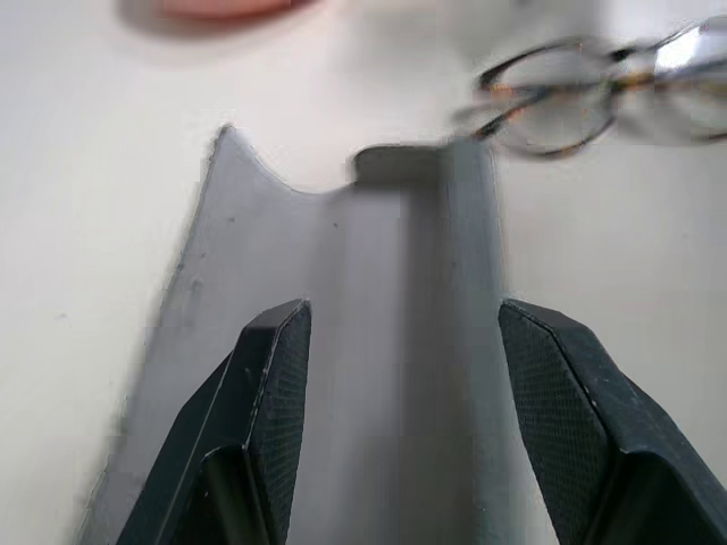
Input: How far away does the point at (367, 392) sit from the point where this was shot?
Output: 146 mm
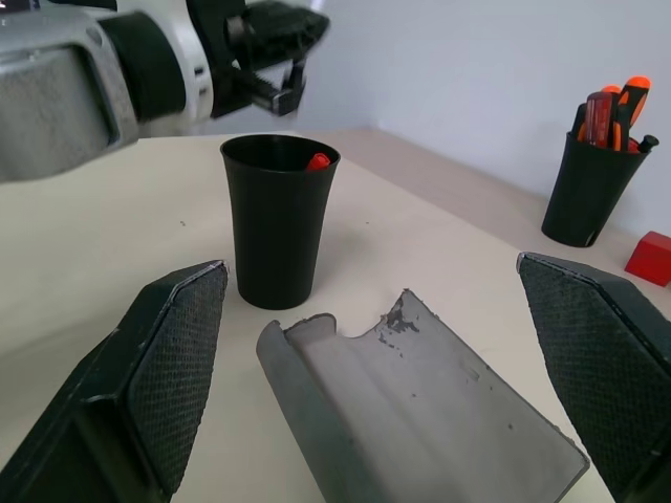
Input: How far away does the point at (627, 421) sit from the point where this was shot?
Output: 65 mm
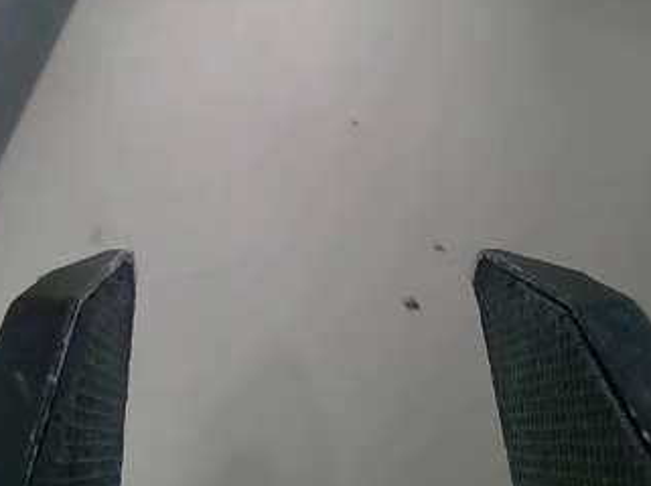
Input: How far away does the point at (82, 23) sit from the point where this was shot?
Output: 180 mm
